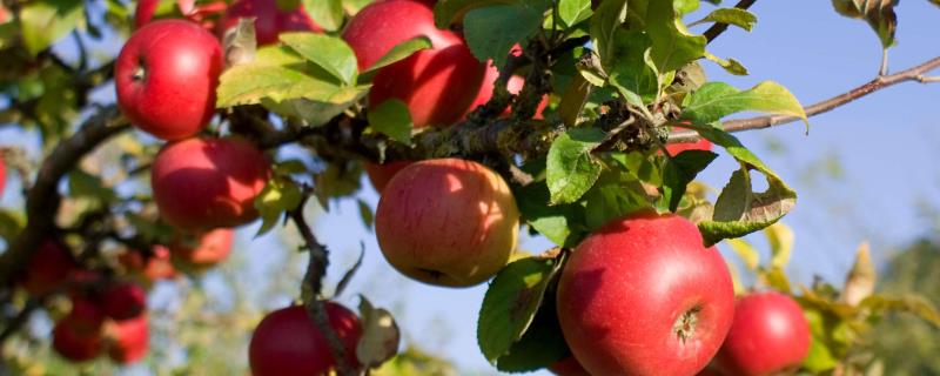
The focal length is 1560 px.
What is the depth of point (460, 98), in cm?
88.0
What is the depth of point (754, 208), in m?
0.715
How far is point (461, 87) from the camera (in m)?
0.878
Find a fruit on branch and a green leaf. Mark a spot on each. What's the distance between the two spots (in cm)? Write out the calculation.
Fruit on branch: pixel (447, 222), depth ~ 77.6 cm
Green leaf: pixel (742, 194), depth ~ 72.4 cm
Offset across the image ~ 13.9 cm
Depth offset = 77.6 - 72.4 = 5.2 cm
Distance = sqrt(offset across the image**2 + depth offset**2) = sqrt(13.9**2 + 5.2**2) = 14.8 cm
